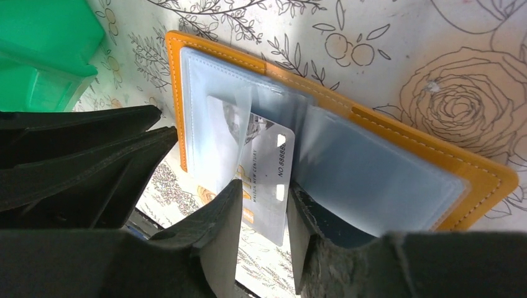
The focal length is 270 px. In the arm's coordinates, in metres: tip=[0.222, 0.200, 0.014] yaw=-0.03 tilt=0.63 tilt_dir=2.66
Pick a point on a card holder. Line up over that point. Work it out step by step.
Card holder: at (394, 179)
Spot straight below the gripper: (264, 185)
Offset right in the picture ≈ 0.060 m
Offset up in the picture ≈ 0.032 m
Picture right, in the arm's axes = (cos(yaw), sin(yaw)) = (cos(-0.03), sin(-0.03)) = (1.000, -0.030)
Picture up, in the arm's axes = (-sin(yaw), cos(yaw)) = (0.030, 1.000)
Move = offset right × picture right + offset up × picture up = 0.060 × (1.000, -0.030) + 0.032 × (0.030, 1.000) = (0.061, 0.030) m
New position = tip + move = (0.222, 0.200) + (0.061, 0.030) = (0.283, 0.230) m
Length of the move = √(0.061² + 0.030²) = 0.068 m
Lined up already (within 0.02 m)? 0.068 ≥ 0.02, so no
